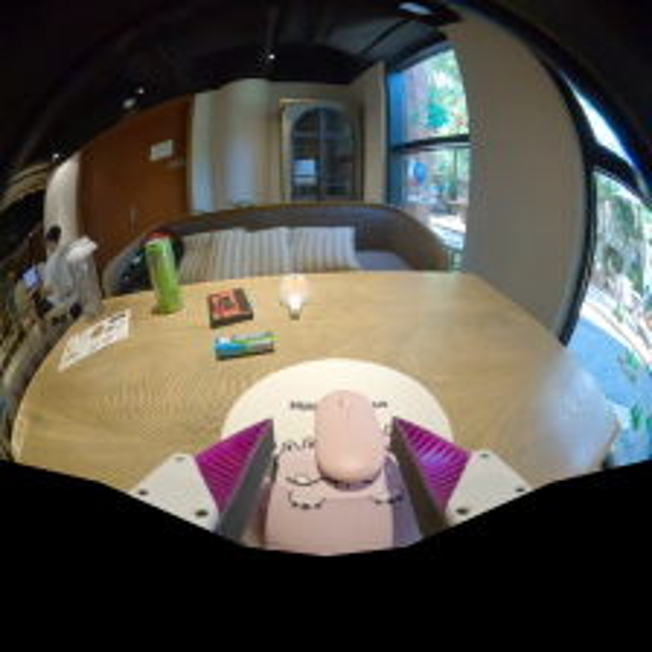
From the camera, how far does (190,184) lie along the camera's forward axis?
88.25 inches

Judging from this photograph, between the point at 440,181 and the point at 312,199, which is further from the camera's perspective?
the point at 312,199

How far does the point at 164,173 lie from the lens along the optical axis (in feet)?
7.09

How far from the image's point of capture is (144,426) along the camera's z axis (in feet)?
0.72

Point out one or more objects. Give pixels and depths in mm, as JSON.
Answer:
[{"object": "wooden counter", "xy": [438, 336], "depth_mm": 380}, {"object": "light bulb", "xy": [292, 295], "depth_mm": 456}, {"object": "teal book", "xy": [243, 344], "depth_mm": 333}, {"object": "mouse", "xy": [350, 443], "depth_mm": 199}, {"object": "round white mat", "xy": [327, 385], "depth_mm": 290}, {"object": "green bottle", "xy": [164, 275], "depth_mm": 416}]

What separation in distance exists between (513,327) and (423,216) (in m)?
1.75

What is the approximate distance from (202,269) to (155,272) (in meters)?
0.83

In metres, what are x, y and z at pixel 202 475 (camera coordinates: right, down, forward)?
(-0.051, 0.062, 0.082)

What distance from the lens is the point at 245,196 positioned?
2.47m

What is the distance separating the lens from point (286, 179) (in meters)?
2.19

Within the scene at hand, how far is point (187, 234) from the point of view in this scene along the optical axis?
1.39m

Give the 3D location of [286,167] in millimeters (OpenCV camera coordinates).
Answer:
(-393, -1562, 2149)

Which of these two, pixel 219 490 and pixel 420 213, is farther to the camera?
pixel 420 213

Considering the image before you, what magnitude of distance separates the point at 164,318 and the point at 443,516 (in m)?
0.53

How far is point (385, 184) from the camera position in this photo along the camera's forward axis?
82.42 inches

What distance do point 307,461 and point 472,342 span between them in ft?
1.03

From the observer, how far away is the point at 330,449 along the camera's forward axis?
198mm

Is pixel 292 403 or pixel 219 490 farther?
pixel 292 403
